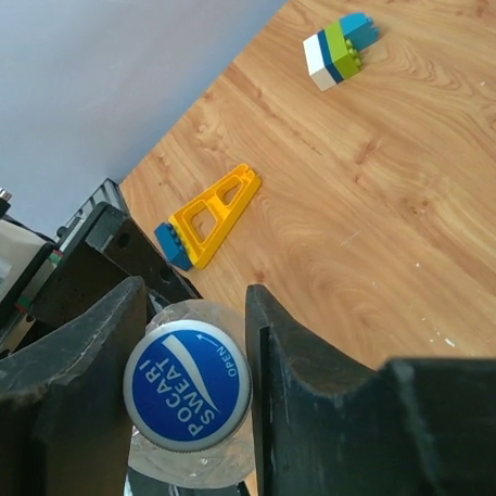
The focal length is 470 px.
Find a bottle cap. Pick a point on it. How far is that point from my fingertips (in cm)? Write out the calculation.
Where the fingertips would meet: at (194, 289), depth: about 14.9 cm
Bottle cap: at (188, 371), depth: about 10.1 cm
Forward = object depth - fingertip depth = 10.1 - 14.9 = -4.8 cm
Right of the fingertips: about 0.0 cm
Down from the fingertips: about 1.2 cm
Straight-line distance = sqrt(forward^2 + right^2 + down^2) = sqrt((-4.8)^2 + 0.0^2 + 1.2^2) = 4.9 cm
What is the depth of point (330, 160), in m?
0.503
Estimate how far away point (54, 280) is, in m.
0.214
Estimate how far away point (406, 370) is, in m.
0.033
